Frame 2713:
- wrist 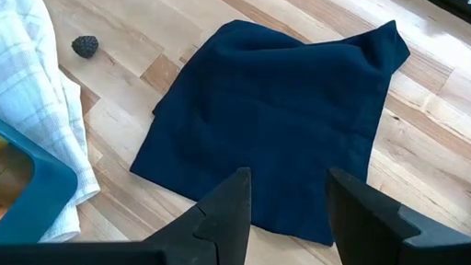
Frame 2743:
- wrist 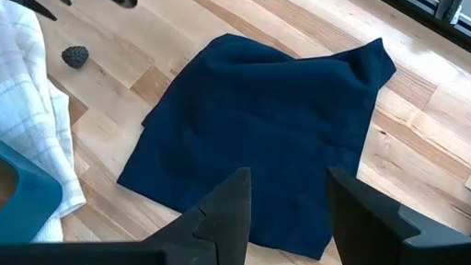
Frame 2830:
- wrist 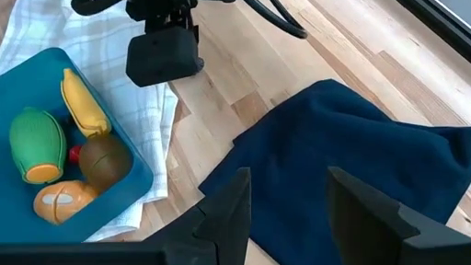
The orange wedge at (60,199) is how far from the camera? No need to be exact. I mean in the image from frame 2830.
about 30 cm
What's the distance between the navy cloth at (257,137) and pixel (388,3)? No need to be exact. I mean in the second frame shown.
about 24 cm
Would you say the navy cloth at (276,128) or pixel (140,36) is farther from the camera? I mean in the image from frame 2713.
pixel (140,36)
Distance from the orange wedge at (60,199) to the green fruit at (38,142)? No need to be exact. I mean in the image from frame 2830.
about 7 cm
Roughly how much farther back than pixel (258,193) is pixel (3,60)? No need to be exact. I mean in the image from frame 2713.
about 5 cm
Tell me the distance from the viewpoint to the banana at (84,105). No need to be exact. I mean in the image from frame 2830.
about 34 cm
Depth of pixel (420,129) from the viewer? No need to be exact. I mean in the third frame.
about 30 cm
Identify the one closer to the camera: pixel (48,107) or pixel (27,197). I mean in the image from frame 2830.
pixel (27,197)
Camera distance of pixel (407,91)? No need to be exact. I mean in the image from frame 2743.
about 32 cm
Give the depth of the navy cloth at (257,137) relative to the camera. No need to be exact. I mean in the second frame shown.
about 31 cm
